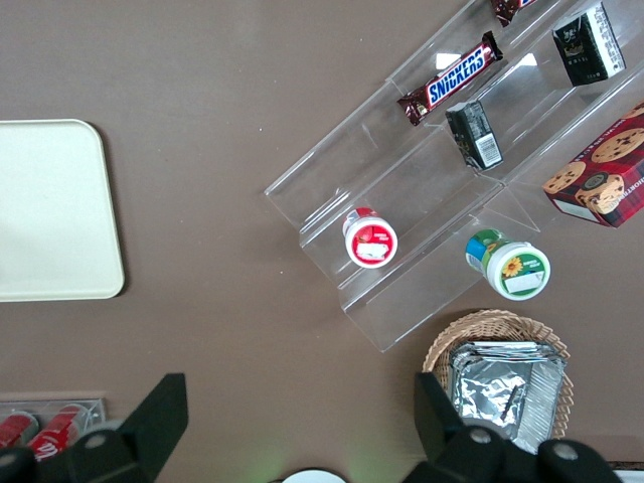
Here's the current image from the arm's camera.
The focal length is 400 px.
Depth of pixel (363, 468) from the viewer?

705 mm

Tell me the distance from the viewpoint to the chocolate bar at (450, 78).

458 mm

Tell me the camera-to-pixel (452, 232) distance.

562 mm

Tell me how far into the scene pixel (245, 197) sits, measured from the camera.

575 mm

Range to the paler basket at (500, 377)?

598 mm

